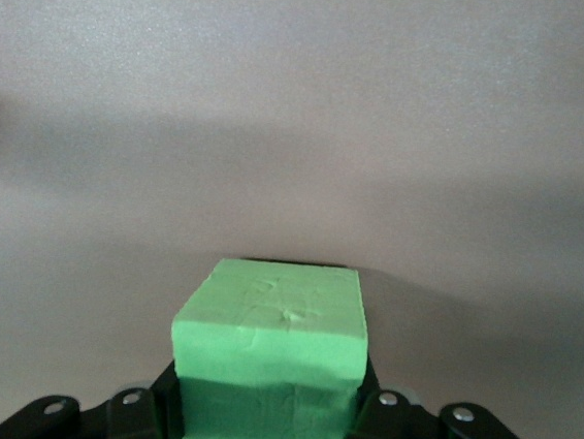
**Question:** How much distance separates the camera from the spot at x=551, y=169? In inches, please. Number only.
**Answer:** 6.3

**Question:** How much distance separates the camera from the green block at pixel x=271, y=368? In inches, please. Number only.
**Answer:** 4.7

**Question:** How much distance separates the camera from the spot at x=134, y=105? In inches, please. Number only.
**Answer:** 6.8

**Question:** How much distance separates the camera from the spot at x=391, y=378? In inches, please. Number only.
**Answer:** 7.6

**Question:** How much distance separates the camera from the spot at x=162, y=322? In inches, please. Number only.
**Answer:** 7.9

